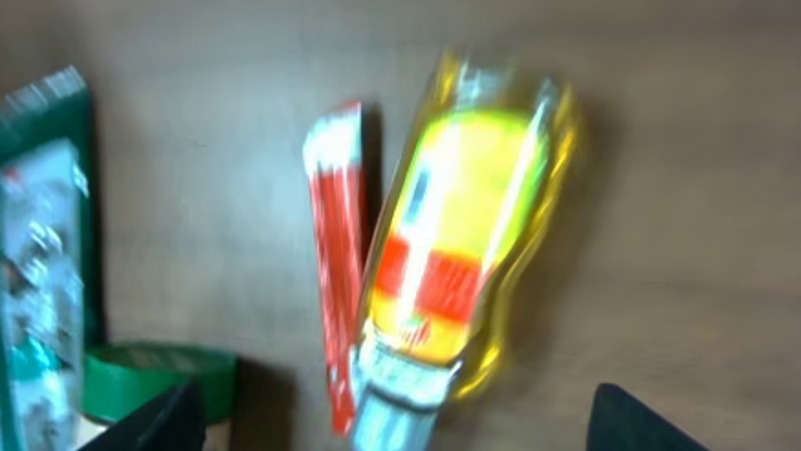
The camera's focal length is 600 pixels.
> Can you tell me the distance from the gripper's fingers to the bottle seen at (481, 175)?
5.3 in
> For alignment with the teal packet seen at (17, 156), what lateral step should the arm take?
9.2 in to the left
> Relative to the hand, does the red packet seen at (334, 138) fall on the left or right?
left
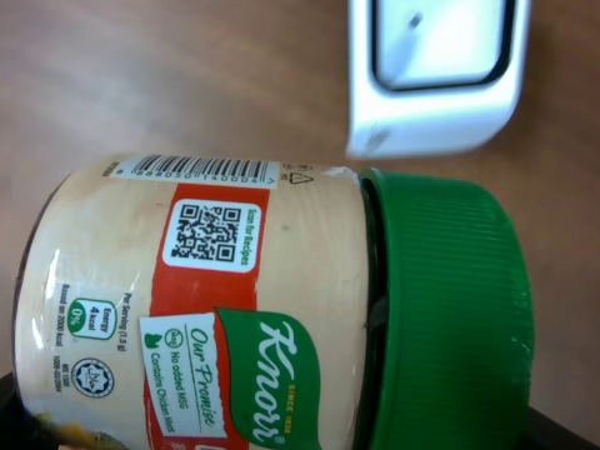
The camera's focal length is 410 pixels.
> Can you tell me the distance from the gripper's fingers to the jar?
1.6 in
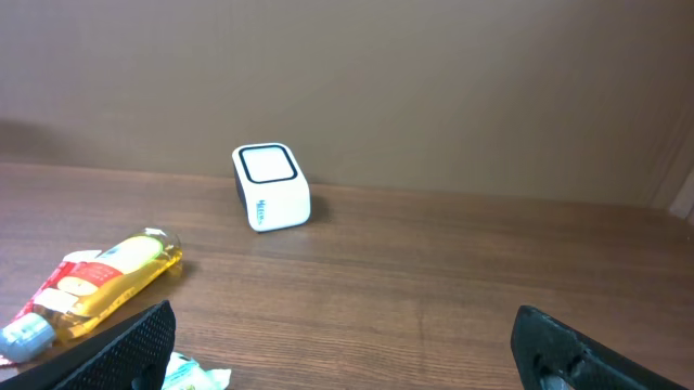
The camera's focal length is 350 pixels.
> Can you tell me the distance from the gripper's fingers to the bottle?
12.4 in
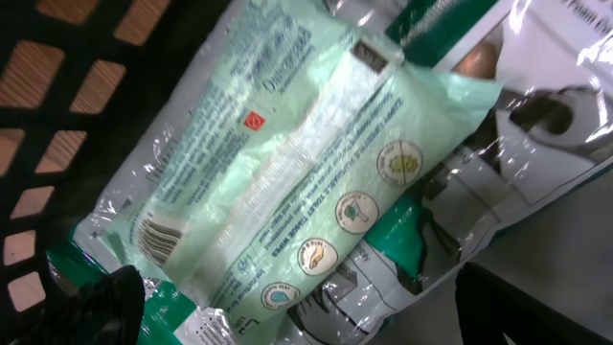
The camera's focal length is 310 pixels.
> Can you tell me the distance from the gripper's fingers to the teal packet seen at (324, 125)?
1.9 in
